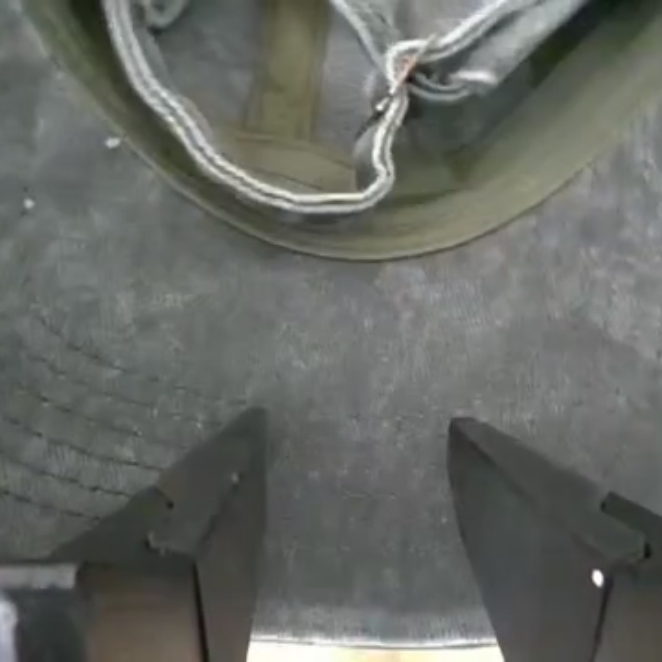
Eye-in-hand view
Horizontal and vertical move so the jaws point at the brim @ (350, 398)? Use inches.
left by 0.1 in; up by 0.2 in
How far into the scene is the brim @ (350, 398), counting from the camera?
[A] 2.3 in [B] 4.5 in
B
